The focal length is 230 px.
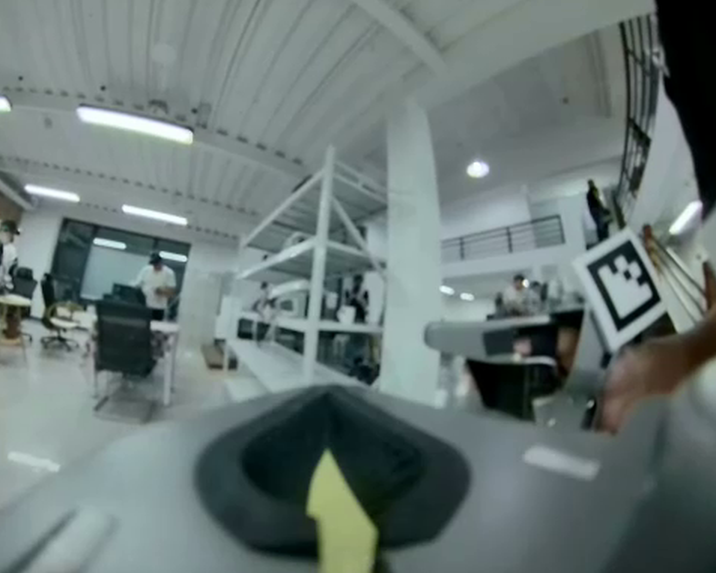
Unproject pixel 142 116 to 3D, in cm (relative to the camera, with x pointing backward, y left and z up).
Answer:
(-110.1, 179.1, 146.5)

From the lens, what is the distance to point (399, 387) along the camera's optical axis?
3.758 feet

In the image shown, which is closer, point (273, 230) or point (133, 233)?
point (273, 230)

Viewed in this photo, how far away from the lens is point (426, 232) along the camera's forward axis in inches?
48.90

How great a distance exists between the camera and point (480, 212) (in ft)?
20.305

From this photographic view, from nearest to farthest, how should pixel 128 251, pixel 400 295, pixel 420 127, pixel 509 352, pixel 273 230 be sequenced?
1. pixel 509 352
2. pixel 400 295
3. pixel 420 127
4. pixel 273 230
5. pixel 128 251

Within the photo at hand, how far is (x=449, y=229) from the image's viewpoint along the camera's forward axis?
22.687ft

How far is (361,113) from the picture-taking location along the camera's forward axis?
1791mm

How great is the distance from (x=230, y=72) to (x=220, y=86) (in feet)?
0.619

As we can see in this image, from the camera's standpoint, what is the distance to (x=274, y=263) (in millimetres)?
1516

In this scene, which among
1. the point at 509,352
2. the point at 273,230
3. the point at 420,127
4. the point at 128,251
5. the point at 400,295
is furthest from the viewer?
the point at 128,251

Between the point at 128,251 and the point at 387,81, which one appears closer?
the point at 387,81

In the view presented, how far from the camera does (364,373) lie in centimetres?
178.5

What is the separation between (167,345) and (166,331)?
13.5 centimetres

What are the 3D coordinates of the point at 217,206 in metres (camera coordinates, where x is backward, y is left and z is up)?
(-3.512, 2.556, 1.472)

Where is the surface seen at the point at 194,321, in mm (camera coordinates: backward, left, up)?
(-4249, 3605, -825)

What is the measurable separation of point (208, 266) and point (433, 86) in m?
5.167

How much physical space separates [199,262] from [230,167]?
9.134 ft

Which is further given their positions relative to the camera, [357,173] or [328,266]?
[328,266]

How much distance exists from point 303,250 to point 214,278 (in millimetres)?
4570

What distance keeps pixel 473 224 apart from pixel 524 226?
1435 mm

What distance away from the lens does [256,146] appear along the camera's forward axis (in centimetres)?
213.6

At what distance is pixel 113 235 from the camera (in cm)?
300.0
